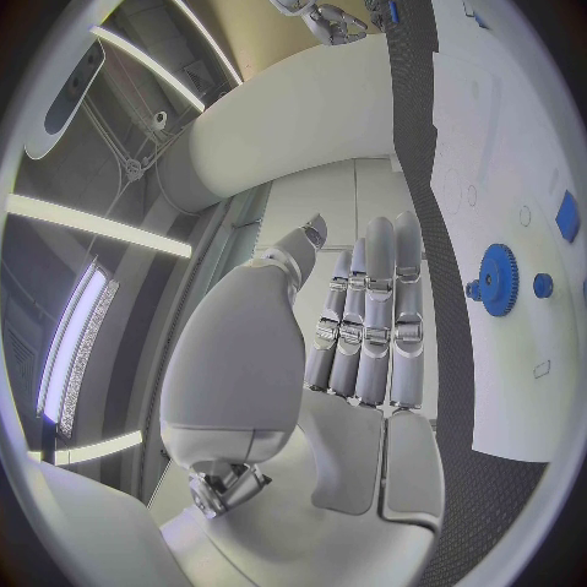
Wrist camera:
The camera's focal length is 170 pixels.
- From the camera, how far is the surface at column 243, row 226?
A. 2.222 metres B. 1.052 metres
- A
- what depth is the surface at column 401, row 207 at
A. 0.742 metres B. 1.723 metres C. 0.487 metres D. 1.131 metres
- D
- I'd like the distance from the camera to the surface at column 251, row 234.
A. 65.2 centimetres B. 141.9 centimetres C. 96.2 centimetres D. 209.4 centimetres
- D
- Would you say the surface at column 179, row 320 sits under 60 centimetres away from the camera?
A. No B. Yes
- A
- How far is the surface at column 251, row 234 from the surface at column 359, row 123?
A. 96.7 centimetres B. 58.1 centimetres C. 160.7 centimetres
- C
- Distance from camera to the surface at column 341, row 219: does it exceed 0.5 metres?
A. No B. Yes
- B
